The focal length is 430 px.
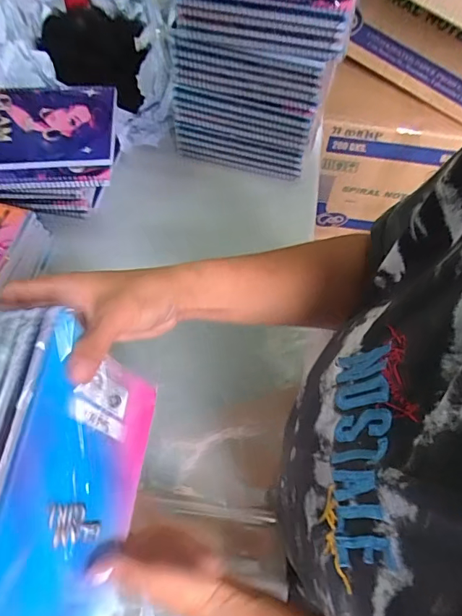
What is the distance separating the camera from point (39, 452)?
24.6cm

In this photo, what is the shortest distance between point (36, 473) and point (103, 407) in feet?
0.249

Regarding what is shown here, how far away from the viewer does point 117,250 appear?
0.645 metres

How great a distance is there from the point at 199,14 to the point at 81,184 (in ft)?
0.787

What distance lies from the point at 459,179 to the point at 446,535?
0.190 m

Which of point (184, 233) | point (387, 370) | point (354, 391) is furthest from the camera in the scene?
point (184, 233)

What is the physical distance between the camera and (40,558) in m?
0.235

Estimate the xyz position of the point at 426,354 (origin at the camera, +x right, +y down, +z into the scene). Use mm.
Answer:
(104, 26, 222)

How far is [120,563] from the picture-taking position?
28.6 cm

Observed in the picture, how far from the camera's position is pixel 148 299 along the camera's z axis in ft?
1.017

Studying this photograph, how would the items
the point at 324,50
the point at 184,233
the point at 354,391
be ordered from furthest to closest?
the point at 184,233, the point at 324,50, the point at 354,391

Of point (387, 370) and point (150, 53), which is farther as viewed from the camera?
point (150, 53)

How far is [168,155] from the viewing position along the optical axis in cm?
72.5

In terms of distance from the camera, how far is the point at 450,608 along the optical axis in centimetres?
16.6

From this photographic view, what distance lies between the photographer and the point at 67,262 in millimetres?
623

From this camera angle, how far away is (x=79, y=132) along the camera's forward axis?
625 millimetres

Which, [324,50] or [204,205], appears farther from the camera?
[204,205]

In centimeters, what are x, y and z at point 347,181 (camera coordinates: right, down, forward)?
(24.3, -25.1, 93.1)

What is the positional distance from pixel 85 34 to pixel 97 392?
1.971 ft

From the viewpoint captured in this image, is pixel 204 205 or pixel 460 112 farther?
pixel 460 112

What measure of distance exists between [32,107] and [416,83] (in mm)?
637

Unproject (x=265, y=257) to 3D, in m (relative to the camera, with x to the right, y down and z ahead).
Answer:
(0.029, -0.038, 0.363)

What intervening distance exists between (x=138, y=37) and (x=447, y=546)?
0.775 metres
